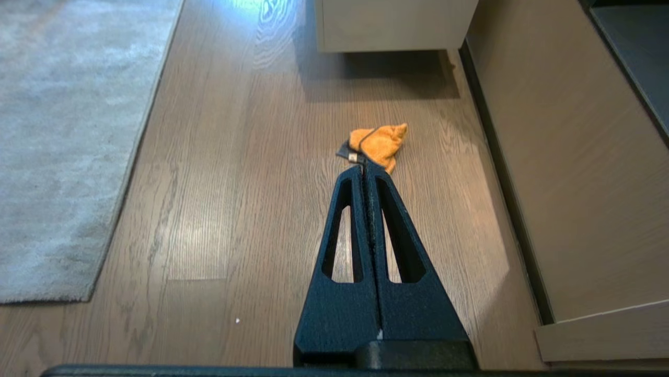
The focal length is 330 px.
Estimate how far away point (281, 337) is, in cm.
65.5
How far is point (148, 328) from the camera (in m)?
0.667
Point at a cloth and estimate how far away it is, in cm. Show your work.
Position in the image: (378, 143)
Opposite edges: (351, 131), (399, 149)
Size in the image = sqrt((399 - 351)^2 + (149 - 131)^2) = 51 px
True size: about 13.2 cm
Depth = focal length * true size / size in the image = 330 * 13.2 / 51 = 85.4 cm
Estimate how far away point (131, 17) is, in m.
1.128
